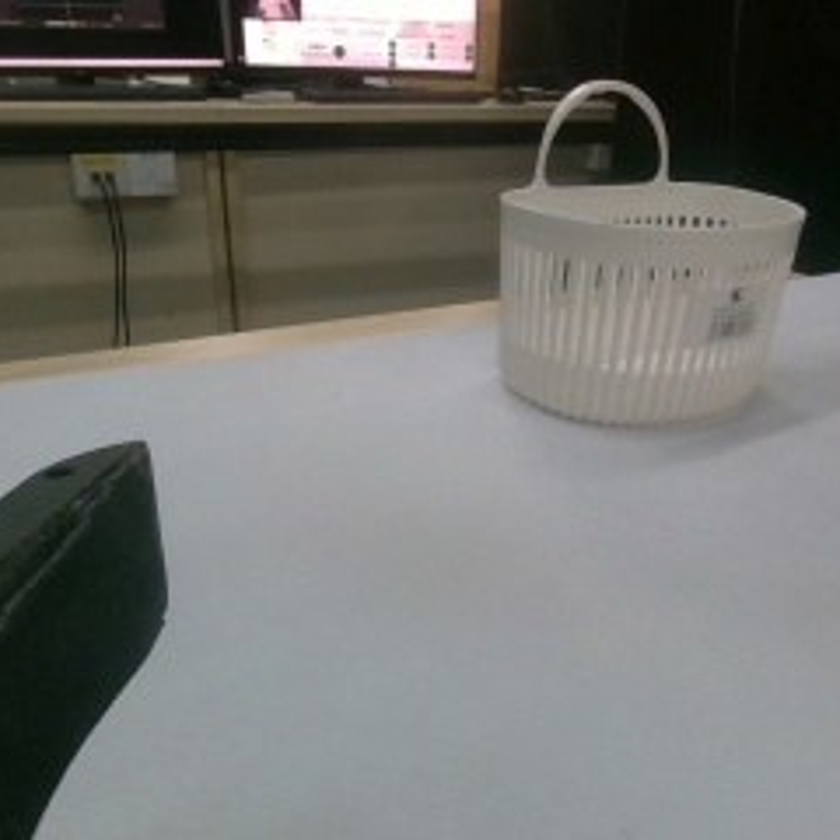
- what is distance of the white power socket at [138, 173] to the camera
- 132.4 centimeters
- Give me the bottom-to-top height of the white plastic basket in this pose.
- 10.0 centimeters
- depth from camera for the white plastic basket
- 34.8 centimeters
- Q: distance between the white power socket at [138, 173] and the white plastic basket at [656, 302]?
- 122.1 centimeters
